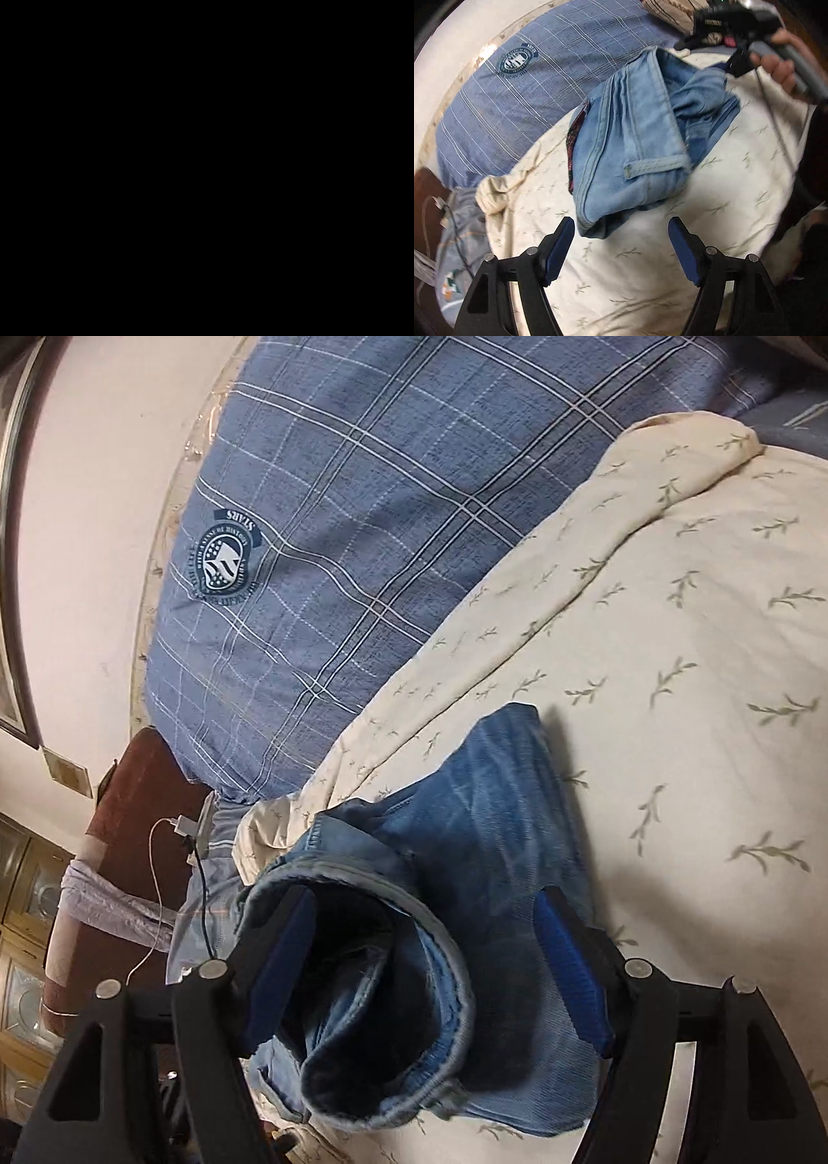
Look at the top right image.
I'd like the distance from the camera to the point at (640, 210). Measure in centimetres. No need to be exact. 18 centimetres
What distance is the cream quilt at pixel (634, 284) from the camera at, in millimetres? 142 millimetres
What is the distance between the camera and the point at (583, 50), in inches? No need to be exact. 15 inches
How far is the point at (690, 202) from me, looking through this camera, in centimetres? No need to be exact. 16 centimetres
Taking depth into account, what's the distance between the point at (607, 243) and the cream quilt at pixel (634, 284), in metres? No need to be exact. 0.06 metres
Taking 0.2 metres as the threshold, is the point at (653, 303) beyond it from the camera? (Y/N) N
